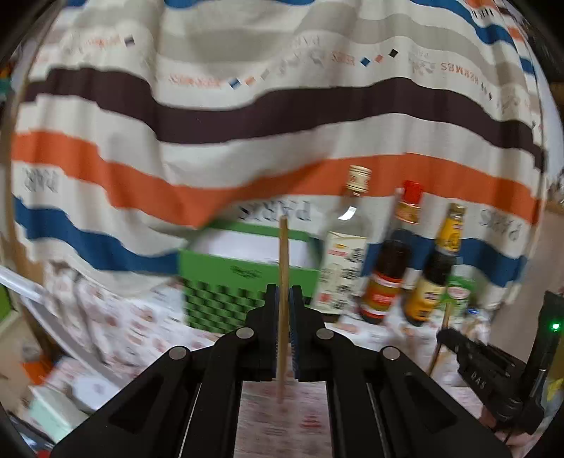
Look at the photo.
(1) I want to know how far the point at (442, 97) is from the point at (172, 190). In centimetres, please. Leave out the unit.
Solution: 47.3
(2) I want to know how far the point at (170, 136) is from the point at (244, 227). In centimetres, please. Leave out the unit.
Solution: 20.0
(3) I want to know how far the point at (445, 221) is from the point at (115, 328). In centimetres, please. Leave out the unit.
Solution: 68.6
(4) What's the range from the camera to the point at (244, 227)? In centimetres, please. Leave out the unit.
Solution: 37.4
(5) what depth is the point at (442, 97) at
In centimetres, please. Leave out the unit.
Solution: 23.2
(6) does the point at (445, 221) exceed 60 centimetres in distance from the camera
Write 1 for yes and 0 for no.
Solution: 0
